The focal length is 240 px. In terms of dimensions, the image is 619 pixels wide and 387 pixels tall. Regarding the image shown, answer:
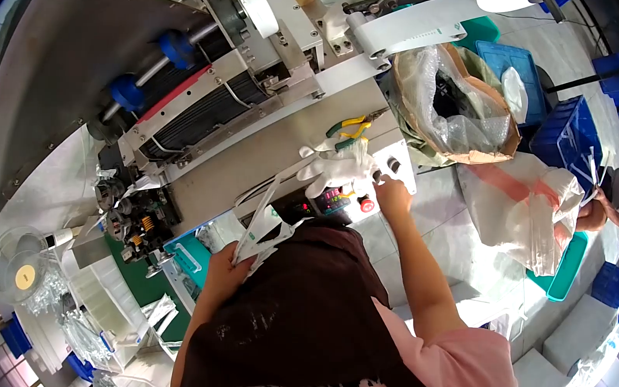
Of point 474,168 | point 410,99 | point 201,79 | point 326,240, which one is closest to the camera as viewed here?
point 201,79

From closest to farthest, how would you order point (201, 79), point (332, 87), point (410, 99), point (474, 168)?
1. point (201, 79)
2. point (332, 87)
3. point (410, 99)
4. point (474, 168)

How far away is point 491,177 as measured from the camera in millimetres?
809

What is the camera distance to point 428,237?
3.463 feet

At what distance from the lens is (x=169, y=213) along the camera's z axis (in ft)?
1.86

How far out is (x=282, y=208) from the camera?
1.879 ft

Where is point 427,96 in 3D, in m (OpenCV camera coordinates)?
(0.313, -0.260, 0.545)

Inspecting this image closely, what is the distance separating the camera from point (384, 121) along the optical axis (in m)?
0.51

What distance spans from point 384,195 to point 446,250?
838 millimetres

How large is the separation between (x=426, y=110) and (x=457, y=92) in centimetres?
29.3

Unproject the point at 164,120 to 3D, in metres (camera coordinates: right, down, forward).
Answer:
(-0.245, -0.125, 0.338)

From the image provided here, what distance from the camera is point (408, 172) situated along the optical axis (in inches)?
21.64

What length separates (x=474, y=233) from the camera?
1.06 metres

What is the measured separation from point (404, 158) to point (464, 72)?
14.30 inches

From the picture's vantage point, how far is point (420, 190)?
1.08 m

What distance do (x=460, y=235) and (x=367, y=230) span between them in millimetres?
525

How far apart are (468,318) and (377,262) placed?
0.57 m

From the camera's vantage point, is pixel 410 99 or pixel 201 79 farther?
pixel 410 99

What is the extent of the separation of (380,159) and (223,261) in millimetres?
416

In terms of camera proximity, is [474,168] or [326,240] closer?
[326,240]

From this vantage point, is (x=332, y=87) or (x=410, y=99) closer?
(x=332, y=87)

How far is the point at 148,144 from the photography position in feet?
1.22

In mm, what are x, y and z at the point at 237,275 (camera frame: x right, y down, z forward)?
(-107, 121, 328)
